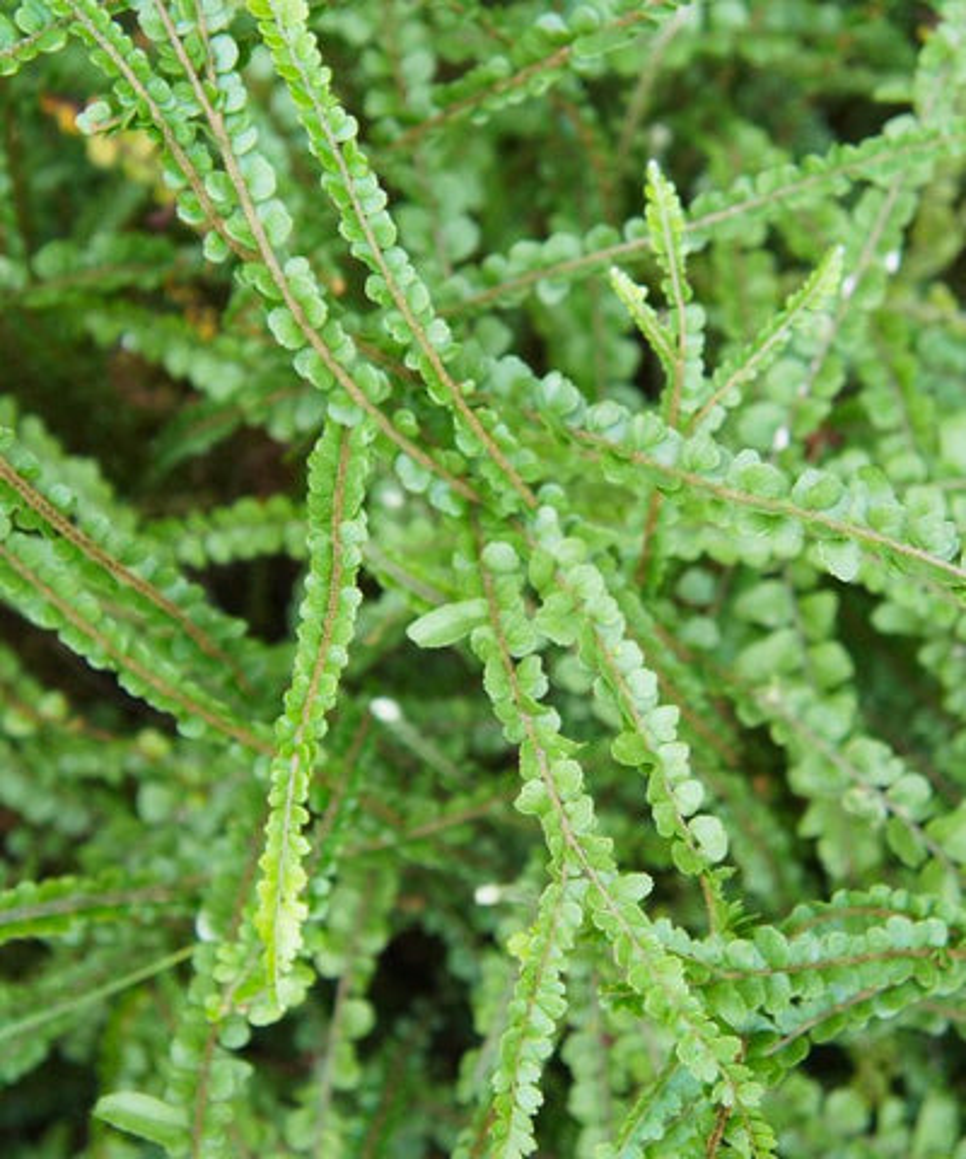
which nearer the small green leaf at (x=143, y=1116) vs the surface at (x=819, y=674) ... the small green leaf at (x=143, y=1116)
the surface at (x=6, y=764) z distance from camera ... 65.9 centimeters
point-to-point distance the small green leaf at (x=143, y=1116)–the surface at (x=6, y=764) ... 18.1 centimeters
straight-line distance the surface at (x=819, y=674) to the surface at (x=551, y=571) ... 14.5 centimeters
range to the surface at (x=551, y=571) ... 48.7 centimeters
sensor-to-surface at (x=175, y=626) distance ... 55.0 centimeters
